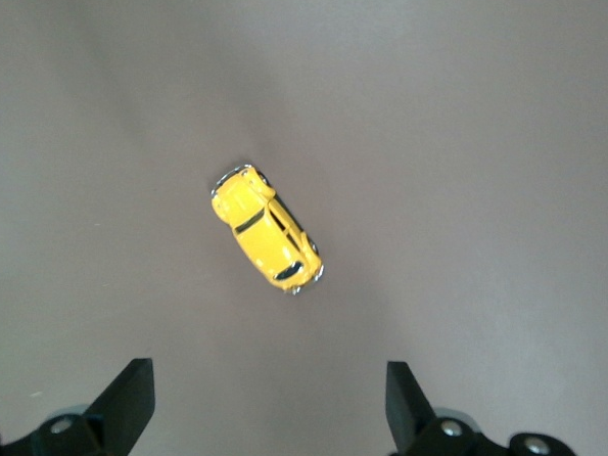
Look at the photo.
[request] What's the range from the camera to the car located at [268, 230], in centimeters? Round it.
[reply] About 30 cm.
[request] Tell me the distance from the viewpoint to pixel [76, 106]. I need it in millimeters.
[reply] About 321 mm.
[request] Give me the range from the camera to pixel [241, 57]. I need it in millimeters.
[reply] About 299 mm.
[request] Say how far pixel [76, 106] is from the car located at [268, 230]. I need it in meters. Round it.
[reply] About 0.19 m.
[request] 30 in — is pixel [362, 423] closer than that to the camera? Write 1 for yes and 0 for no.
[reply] 1
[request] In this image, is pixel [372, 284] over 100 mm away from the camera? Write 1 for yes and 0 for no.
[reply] 1
